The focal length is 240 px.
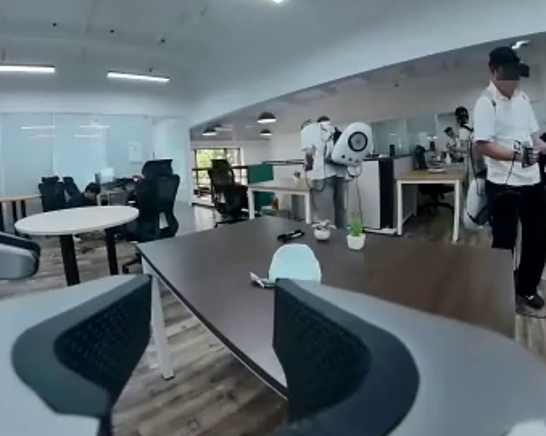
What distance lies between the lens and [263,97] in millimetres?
3889

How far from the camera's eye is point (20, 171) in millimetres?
2997

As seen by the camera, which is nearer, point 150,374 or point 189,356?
point 150,374

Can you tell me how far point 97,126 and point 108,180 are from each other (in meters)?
1.555

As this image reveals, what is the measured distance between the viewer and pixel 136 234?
2126 mm

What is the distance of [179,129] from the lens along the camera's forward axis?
18.182ft

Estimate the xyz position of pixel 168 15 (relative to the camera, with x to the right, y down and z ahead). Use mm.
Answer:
(-1595, -3301, 2825)

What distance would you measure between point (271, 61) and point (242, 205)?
8.040 ft

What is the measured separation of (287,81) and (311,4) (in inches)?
49.15

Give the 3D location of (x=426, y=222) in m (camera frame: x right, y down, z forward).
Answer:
(2.211, 0.145, 3.448)

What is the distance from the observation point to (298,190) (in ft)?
8.953

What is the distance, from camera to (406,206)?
3.437 metres

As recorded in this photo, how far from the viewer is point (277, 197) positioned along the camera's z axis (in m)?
4.044

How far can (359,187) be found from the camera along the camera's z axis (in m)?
3.166

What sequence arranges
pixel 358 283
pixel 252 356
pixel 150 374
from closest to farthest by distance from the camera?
pixel 252 356 < pixel 358 283 < pixel 150 374

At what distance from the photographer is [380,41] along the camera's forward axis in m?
2.455

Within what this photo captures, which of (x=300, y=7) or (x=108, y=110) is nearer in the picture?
(x=300, y=7)

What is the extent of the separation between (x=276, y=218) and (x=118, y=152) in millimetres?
4769

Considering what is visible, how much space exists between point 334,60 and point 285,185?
1.864 meters

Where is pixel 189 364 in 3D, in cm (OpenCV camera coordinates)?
(-41.9, 83.6, 125.6)

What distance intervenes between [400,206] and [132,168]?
515.9cm

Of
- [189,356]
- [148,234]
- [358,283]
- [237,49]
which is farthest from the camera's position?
[237,49]

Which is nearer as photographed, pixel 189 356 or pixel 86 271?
pixel 189 356
